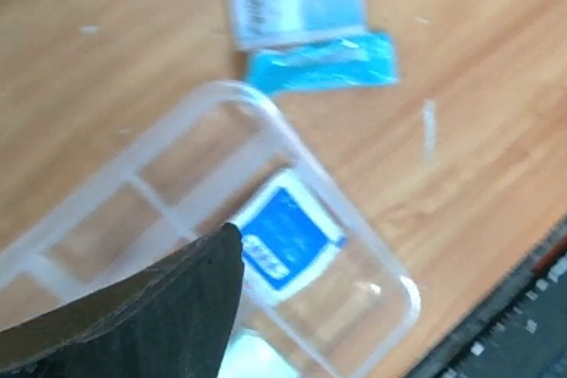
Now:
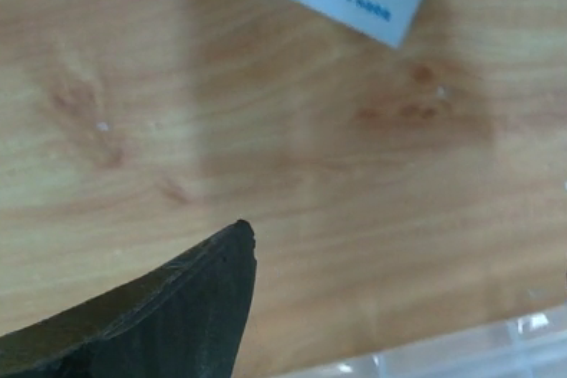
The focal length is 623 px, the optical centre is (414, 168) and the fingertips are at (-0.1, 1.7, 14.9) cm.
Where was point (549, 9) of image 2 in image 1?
out of view
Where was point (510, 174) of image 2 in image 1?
[30, 39]
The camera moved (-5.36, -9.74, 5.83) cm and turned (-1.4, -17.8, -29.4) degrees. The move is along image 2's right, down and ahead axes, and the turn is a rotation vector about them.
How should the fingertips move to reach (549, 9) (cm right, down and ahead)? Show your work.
Match in image 1: out of view, so can't triangulate
Depth by eye ≈ 16.6 cm
Right of the camera = (x - centre x) · depth / focal length = (549 - 414) · 16.6 / 623 = 3.6 cm
Down from the camera = (y - centre y) · depth / focal length = (9 - 168) · 16.6 / 623 = -4.2 cm
From the fingertips = (right, down, depth) - fingertips = (3.6, -4.2, 16.6) - (-0.1, 1.7, 14.9) = (3.7, -5.9, 1.7) cm
Between the fingers? no
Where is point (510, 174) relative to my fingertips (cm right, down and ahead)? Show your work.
Match in image 1: (30, 39)
Lens distortion: small
With the camera's turn undone = (30, 39) rotated by (1.4, 17.8, 29.4) degrees = (352, -71)
Parallax in y = -71 - 174 = -245 px
Pixels from centre = -71 - 168 = -239 px
Depth = (focal length · move down - pixels from centre · move ahead) / parallax = (623 · (-9.74) - (-239) · 5.83) / (-245) = (-6068.02 - (-1393.37)) / (-245) = -4674.65 / (-245) = 19.1 cm
Right of the camera = (x - centre x) · depth / focal length = (510 - 414) · 19.1 / 623 = 2.9 cm
Down from the camera = (y - centre y) · depth / focal length = (174 - 168) · 19.1 / 623 = 0.2 cm
From the fingertips = (right, down, depth) - fingertips = (2.9, 0.2, 19.1) - (-0.1, 1.7, 14.9) = (3.0, -1.5, 4.2) cm
Between the fingers? no
